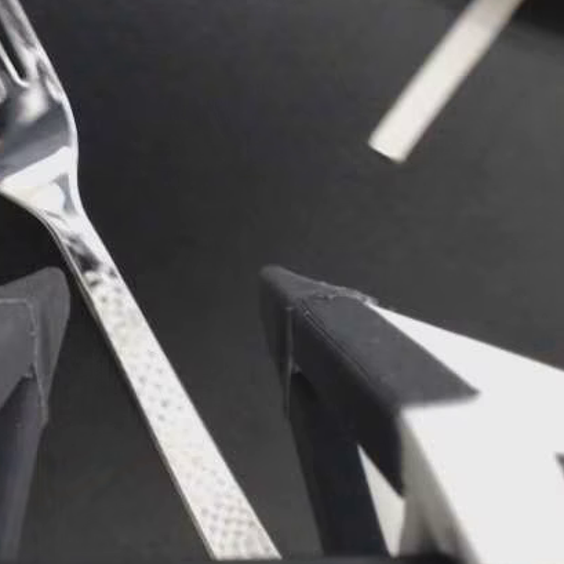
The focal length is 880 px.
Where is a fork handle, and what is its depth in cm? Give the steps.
Pixel: (233, 534)
Edge pixels: (139, 404), (180, 381)
Size in pixels = √((180 − 139)² + (404 − 381)²) = 47 px
Real size ≈ 1.1 cm
Depth = focal length × real size / size in pixels = 880 × 1.1 / 47 = 20.6 cm
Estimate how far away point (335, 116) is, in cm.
20.8
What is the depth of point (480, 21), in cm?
21.6
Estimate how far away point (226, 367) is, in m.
0.21
